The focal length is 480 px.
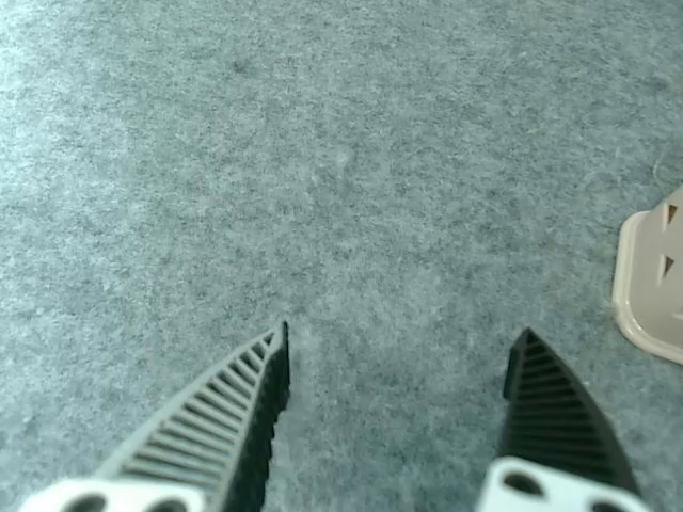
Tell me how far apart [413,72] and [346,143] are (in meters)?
0.053

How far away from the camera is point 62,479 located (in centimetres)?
14.6

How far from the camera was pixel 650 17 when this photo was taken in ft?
0.856

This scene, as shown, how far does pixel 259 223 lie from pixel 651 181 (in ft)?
0.563

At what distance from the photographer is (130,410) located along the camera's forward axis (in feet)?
0.513

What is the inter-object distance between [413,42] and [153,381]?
188 mm

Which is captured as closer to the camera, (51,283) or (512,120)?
(51,283)

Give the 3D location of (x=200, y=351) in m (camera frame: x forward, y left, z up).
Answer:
(0.166, 0.045, -0.034)

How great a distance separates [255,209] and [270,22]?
0.100m

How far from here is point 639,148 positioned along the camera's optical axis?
221 mm

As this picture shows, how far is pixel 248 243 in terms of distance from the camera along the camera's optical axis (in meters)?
0.183

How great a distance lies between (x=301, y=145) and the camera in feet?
0.665

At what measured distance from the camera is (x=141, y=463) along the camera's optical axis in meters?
0.080

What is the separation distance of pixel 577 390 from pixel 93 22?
0.237 meters

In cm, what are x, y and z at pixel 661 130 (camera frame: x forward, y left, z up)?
(22.8, -15.4, 5.6)

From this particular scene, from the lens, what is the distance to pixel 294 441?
15.8cm

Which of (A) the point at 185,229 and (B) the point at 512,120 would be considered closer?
(A) the point at 185,229

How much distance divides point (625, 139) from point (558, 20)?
0.250 feet

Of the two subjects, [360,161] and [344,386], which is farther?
[360,161]

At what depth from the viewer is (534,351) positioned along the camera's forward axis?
0.116 meters

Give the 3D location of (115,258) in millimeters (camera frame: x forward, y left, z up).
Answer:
(176, 78, -3)
